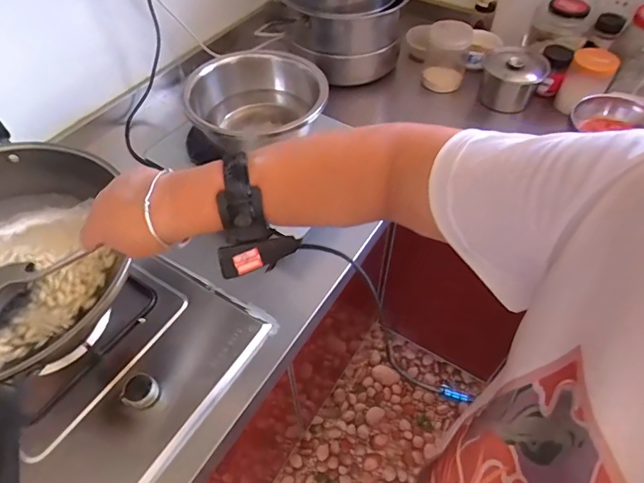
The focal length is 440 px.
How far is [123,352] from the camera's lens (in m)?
0.606

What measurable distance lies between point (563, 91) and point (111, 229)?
97.5cm

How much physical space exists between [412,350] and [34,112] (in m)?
1.284

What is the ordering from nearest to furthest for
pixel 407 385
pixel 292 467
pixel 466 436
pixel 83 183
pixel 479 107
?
pixel 466 436 < pixel 83 183 < pixel 479 107 < pixel 292 467 < pixel 407 385

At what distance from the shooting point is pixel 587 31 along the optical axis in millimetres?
1072

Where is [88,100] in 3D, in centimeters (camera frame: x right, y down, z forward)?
(-55.3, -33.3, 104.2)

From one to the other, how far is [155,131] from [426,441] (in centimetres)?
116.3

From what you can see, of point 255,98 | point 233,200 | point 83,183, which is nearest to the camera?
point 233,200

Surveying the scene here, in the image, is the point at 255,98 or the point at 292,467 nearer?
the point at 255,98

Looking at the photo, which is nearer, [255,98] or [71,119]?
[255,98]

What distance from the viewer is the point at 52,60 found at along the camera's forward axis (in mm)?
958

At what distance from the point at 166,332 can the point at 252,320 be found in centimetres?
12.4

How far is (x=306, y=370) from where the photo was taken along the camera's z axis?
56.50 inches

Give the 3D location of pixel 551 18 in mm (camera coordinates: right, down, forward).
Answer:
(549, -533, 1037)

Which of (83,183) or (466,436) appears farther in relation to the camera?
(83,183)

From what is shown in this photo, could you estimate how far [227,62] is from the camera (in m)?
0.745

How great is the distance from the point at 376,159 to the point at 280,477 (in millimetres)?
1180

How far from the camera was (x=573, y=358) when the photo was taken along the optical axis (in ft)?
0.686

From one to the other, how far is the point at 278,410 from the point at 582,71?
1.213m

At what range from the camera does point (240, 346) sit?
0.615 m

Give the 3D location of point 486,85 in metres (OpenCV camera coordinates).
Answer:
(0.368, -0.348, 0.967)

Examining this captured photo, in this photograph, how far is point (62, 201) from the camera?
64.9cm

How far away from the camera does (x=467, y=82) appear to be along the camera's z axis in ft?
3.646
